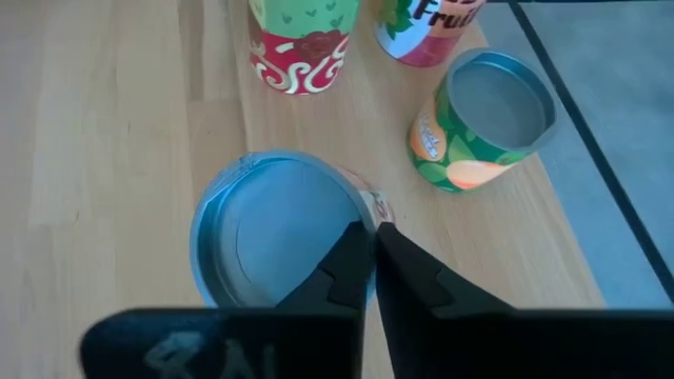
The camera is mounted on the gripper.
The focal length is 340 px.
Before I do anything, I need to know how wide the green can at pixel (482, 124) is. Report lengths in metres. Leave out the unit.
0.056
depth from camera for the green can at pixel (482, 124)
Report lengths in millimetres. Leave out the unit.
173
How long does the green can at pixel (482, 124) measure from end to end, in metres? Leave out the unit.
0.083
